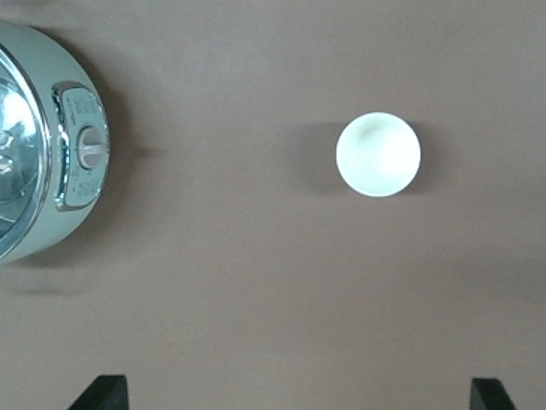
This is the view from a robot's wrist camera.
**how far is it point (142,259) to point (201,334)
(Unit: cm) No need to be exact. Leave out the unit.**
11

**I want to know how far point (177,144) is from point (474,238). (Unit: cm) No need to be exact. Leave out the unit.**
34

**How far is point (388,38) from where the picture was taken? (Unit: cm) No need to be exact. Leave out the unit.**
59

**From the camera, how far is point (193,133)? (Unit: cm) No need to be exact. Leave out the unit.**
63

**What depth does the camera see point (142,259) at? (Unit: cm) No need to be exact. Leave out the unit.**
67

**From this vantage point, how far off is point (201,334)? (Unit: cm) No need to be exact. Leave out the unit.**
67

